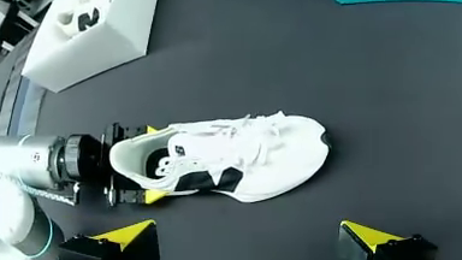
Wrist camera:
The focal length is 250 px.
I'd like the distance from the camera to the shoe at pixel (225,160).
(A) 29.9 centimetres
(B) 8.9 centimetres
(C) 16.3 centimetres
A
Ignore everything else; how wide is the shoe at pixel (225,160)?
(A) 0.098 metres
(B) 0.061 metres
A
